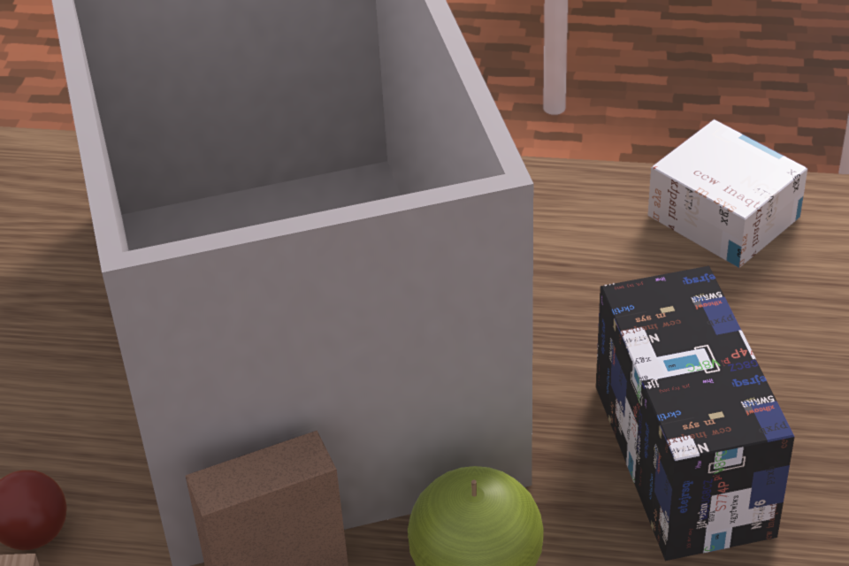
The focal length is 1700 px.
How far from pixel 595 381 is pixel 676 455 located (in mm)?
155

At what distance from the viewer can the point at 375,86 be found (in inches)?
42.93

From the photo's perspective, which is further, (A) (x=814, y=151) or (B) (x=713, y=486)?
(A) (x=814, y=151)

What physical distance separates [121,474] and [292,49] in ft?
0.937

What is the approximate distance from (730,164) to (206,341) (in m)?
0.406

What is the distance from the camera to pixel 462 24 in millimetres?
2306

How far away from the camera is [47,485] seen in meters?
0.903

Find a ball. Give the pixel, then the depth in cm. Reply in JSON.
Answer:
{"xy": [30, 509], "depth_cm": 89.1}

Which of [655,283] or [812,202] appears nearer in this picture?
[655,283]

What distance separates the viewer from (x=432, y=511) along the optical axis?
0.853 meters

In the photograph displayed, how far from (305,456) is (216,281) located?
0.111 m

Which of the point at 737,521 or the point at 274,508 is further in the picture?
the point at 737,521

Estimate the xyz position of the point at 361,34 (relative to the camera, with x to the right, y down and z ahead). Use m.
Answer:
(-0.039, -0.155, 1.060)

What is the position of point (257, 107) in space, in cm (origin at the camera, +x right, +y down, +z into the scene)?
(-10.6, -11.1, 107.8)

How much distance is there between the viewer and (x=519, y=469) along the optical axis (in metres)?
0.924

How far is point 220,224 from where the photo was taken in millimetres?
1097

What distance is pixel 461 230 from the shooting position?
79.2 centimetres

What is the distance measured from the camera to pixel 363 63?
3.529 feet
